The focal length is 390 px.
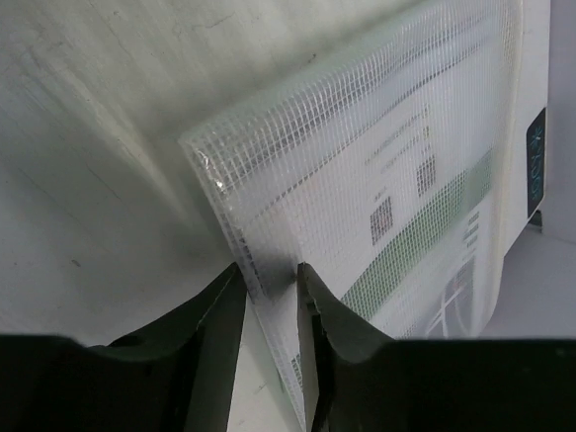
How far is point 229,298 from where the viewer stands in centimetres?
11.1

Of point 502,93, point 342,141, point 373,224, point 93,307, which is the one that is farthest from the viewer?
point 502,93

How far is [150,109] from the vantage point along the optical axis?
0.395ft

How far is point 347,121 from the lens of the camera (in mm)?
162

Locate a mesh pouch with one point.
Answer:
(396, 182)

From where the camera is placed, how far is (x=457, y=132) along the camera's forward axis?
228 millimetres

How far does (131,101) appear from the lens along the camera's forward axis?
0.116 meters

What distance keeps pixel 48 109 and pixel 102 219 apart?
1.38 inches

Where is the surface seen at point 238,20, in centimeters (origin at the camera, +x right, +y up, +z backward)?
(-1.6, 6.5, -13.0)

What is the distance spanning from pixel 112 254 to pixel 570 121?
1.224 feet

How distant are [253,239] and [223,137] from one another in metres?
0.040

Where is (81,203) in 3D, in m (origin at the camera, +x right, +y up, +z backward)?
(-0.062, 0.004, -0.115)

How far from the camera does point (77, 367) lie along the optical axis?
38mm

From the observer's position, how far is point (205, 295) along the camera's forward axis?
10.5 cm

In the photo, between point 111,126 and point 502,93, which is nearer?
point 111,126

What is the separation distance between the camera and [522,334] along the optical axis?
379 mm

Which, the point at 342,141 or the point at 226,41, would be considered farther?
the point at 342,141

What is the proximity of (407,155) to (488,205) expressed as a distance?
127mm
